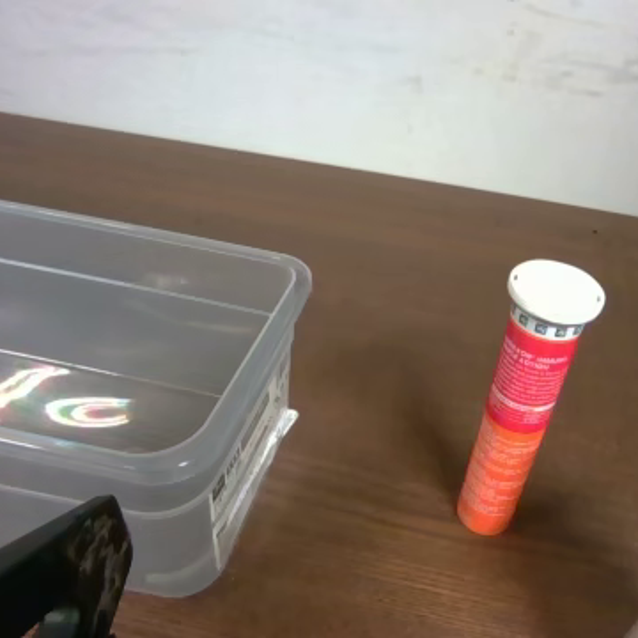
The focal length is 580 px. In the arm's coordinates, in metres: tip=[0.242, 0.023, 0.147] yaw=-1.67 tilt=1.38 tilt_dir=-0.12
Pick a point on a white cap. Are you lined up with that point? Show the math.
White cap: at (557, 291)
Going straight down, the gripper lands: below the image
Gap right in the image ≈ 0.057 m
Gap up in the image ≈ 0.119 m
Image right, in the arm's axes = (cos(yaw), sin(yaw)) = (cos(-1.67), sin(-1.67)) = (-0.099, -0.995)
Image up, in the arm's axes = (-sin(yaw), cos(yaw)) = (0.995, -0.099)
Move = gap right · image right + gap up · image up = 0.057 · (-0.099, -0.995) + 0.119 · (0.995, -0.099) = (0.113, -0.068) m
New position = tip + move = (0.242, 0.023) + (0.113, -0.068) = (0.355, -0.045) m
Length of the move = √(0.113² + (-0.068)²) = 0.132 m
Lined up (within 0.02 m)? 0.132 ≥ 0.02, so no
